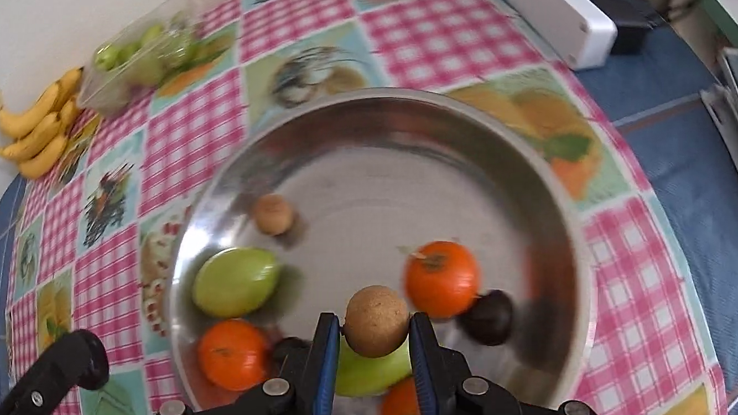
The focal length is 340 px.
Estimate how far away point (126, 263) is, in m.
0.241
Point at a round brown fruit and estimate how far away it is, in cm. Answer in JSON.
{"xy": [376, 322], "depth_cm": 11.3}
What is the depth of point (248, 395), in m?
0.073
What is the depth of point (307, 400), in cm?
7.5
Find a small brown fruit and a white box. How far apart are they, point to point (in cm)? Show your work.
Small brown fruit: pixel (274, 214), depth ≈ 19.6 cm
White box: pixel (560, 14), depth ≈ 18.6 cm
Offset in the image plane ≈ 25.4 cm
Depth offset = 19.6 − 18.6 = 1.0 cm
Distance = √(offset in the image plane² + depth offset²) = √(25.4² + 1.0²) = 25.4 cm
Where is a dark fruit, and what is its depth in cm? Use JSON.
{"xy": [488, 316], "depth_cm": 15.1}
